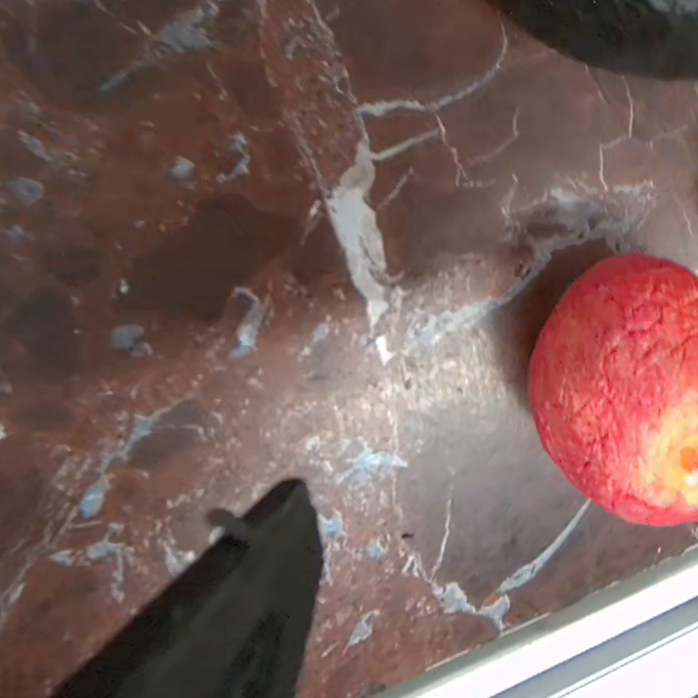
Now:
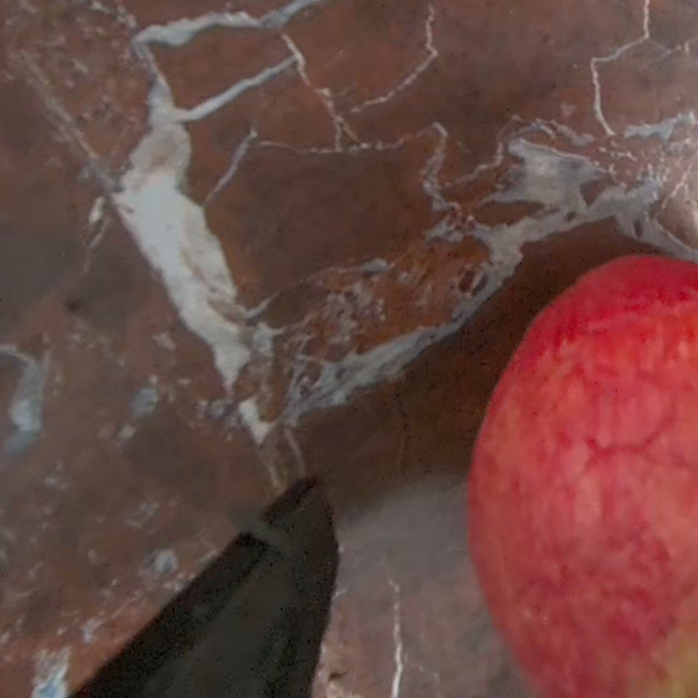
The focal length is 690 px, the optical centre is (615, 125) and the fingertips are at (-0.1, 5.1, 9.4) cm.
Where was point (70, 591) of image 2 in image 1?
[249, 460]
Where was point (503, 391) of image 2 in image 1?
[556, 319]
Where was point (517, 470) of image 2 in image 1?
[580, 344]
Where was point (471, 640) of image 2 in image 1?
[495, 513]
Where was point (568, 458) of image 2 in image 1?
[611, 335]
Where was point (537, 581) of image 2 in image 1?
[595, 393]
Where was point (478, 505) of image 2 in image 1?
[547, 371]
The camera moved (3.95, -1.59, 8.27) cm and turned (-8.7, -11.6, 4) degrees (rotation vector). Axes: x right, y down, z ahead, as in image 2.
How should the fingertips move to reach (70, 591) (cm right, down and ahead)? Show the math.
Same point in image 1: (249, 460)
Lens distortion: small
With the camera's turn undone = (249, 460) rotated by (8.7, 11.6, -4) degrees = (445, 336)
Parallax in x = 445 - 70 = 375 px
Pixels from centre = 445 - 615 = -170 px
Depth = (focal length · move right - pixels from centre · move ahead) / parallax = (690 · 3.95 - (-170) · 8.27) / 375 = (2725.5 - (-1405.9)) / 375 = 4131.4 / 375 = 11.0 cm
Right of the camera ≈ -8.7 cm
Down from the camera ≈ 7.0 cm
From the fingertips = (right, down, depth) - fingertips = (-8.7, 7.0, 11.0) - (-0.1, 5.1, 9.4) = (-8.6, 1.9, 1.6) cm
Between the fingers? no
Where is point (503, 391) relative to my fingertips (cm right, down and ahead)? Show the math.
Same point in image 1: (556, 319)
Lens distortion: small
With the camera's turn undone = (556, 319) rotated by (8.7, 11.6, -4) degrees = (706, 209)
Parallax in x = 706 - 503 = 203 px
Pixels from centre = 706 - 615 = 91 px
Depth = (focal length · move right - pixels from centre · move ahead) / parallax = (690 · 3.95 - 91 · 8.27) / 203 = (2725.5 - 752.57) / 203 = 1972.93 / 203 = 9.7 cm
Right of the camera ≈ -1.6 cm
Down from the camera ≈ 3.5 cm
From the fingertips = (right, down, depth) - fingertips = (-1.6, 3.5, 9.7) - (-0.1, 5.1, 9.4) = (-1.5, -1.6, 0.3) cm
Between the fingers? maybe
